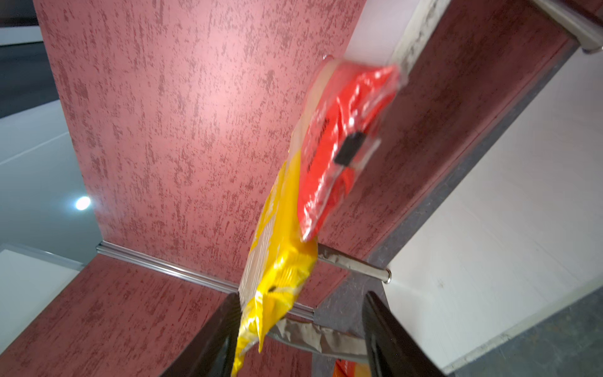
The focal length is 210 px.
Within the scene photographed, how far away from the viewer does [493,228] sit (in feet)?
1.003

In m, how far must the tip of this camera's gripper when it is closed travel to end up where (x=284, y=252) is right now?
0.032

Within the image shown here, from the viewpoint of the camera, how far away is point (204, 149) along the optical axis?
1.832 ft

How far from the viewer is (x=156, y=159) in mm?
590

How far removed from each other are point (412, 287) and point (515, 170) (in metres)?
0.247

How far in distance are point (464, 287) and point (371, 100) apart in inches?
14.22

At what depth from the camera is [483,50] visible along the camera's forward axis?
1.275 ft

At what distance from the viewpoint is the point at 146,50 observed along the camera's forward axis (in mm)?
440

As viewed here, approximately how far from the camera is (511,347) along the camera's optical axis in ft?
0.964

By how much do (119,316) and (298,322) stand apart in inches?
31.67

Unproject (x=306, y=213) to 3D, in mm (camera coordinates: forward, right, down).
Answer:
(119, 5, 16)

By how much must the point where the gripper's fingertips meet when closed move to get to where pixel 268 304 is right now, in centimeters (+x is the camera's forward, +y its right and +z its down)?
(5.5, -2.0, 2.9)

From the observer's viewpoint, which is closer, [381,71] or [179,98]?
[381,71]

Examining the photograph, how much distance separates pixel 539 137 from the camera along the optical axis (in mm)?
289

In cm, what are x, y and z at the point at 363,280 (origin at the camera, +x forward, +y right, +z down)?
(67.8, 21.0, 29.1)

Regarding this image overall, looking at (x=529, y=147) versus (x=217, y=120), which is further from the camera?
(x=217, y=120)

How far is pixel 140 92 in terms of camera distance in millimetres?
489

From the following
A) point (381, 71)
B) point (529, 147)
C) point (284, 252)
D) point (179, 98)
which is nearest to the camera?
point (381, 71)

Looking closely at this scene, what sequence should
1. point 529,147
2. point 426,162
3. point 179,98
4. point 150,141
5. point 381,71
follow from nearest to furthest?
1. point 381,71
2. point 529,147
3. point 179,98
4. point 426,162
5. point 150,141

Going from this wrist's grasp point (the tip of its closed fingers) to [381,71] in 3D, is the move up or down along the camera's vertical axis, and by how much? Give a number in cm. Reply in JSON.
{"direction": "up", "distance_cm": 9.2}

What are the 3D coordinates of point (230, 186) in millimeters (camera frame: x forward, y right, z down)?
(621, -196, 10)

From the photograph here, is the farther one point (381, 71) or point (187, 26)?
point (187, 26)

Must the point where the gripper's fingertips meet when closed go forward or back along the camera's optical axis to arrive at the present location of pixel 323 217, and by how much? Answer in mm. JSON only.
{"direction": "forward", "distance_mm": 24}

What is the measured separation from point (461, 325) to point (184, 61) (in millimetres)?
654

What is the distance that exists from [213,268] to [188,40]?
775 mm

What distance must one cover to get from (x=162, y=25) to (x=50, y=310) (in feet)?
3.022

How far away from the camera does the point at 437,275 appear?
36.5cm
